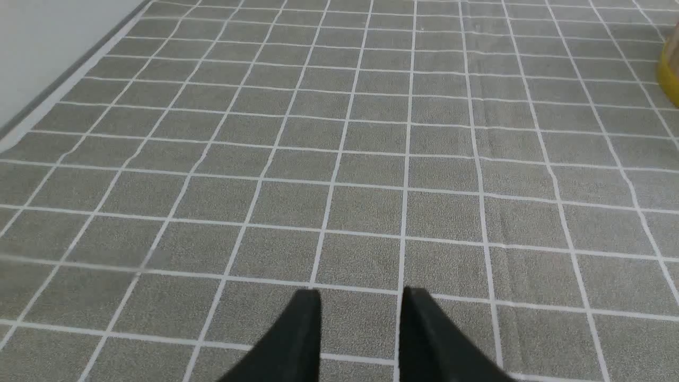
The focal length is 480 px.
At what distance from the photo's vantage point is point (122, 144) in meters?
0.35

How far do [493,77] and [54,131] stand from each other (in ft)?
1.15

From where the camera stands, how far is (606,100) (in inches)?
15.00

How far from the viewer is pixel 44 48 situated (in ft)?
1.36

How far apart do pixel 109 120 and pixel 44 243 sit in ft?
0.41

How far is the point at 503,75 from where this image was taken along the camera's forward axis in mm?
411

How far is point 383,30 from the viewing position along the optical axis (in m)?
0.47

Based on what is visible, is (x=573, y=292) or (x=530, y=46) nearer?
(x=573, y=292)

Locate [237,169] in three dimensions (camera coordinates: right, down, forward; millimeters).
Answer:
(-71, -19, 325)

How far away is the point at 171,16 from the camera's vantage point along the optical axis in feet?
1.66

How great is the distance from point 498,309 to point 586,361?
44 mm

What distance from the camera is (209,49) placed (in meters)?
0.45

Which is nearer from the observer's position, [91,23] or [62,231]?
[62,231]

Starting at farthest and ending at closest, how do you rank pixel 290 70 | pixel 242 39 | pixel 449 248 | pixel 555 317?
pixel 242 39 → pixel 290 70 → pixel 449 248 → pixel 555 317

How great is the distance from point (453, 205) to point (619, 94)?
0.20 metres

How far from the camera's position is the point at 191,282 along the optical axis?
257 mm

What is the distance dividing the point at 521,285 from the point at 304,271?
0.12m

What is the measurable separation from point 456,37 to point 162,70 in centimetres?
27.4

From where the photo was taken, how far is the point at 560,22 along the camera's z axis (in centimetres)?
48.4

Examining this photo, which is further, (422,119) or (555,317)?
(422,119)

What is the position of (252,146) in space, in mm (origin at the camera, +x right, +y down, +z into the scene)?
(-65, -36, 343)

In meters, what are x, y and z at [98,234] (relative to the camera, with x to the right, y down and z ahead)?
(-0.143, 0.022, 0.283)

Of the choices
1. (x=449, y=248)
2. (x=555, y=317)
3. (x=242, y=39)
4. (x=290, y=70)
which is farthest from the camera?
(x=242, y=39)
